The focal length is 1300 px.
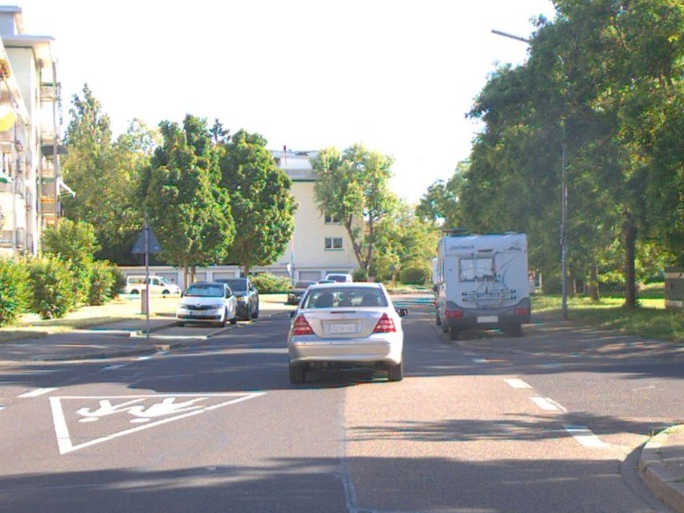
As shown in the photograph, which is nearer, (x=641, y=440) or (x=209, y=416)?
(x=641, y=440)

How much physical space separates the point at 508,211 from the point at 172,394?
1119 inches

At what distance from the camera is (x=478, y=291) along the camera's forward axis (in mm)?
33944

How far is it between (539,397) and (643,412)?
1.78 meters

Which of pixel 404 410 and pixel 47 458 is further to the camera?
pixel 404 410

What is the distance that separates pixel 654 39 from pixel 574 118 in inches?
158

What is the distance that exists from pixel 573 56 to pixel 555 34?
1.90 m

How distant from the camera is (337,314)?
707 inches

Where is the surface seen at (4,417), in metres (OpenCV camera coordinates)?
(-4.00, 1.82, 15.41)

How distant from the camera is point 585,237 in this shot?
42435 millimetres

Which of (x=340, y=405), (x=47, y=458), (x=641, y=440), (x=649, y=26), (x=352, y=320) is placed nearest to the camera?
(x=47, y=458)

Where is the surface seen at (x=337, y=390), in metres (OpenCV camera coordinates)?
(-0.06, 1.77, 17.84)

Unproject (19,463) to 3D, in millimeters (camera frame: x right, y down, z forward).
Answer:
(-2808, 1726, 11346)

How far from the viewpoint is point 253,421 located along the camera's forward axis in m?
14.1

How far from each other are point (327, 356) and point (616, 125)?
19.6 metres

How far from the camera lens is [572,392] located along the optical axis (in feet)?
55.4

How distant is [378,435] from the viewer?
1283 cm

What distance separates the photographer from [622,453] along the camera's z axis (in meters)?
11.9

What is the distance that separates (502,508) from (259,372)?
13068 mm

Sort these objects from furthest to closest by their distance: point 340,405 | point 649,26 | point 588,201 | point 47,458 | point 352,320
point 588,201 → point 649,26 → point 352,320 → point 340,405 → point 47,458

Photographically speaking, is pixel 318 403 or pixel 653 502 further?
pixel 318 403

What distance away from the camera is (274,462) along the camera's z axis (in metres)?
10.9

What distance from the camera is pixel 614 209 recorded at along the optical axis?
38.6m
